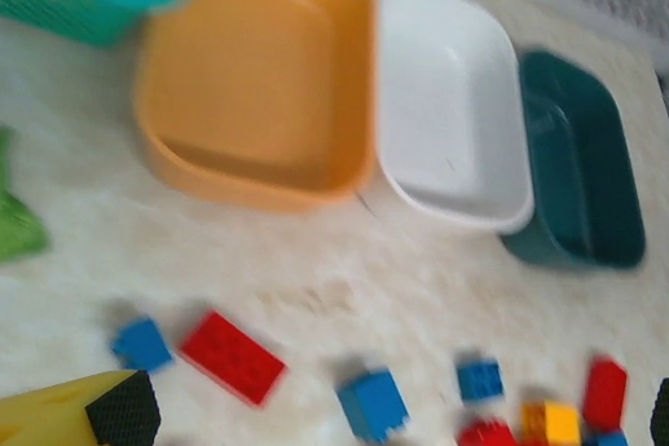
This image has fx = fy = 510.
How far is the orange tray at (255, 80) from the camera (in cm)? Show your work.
Physical span ≈ 17.6 cm
Edge pixels: (142, 54), (375, 57)
Apparent span = sqrt((375 - 142)^2 + (57 - 54)^2) = 233 px
Depth = focal length * physical span / apparent span = 510 * 17.6 / 233 = 38.5 cm
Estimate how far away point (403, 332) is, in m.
0.421
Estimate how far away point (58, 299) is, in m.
0.305
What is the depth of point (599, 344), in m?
0.541
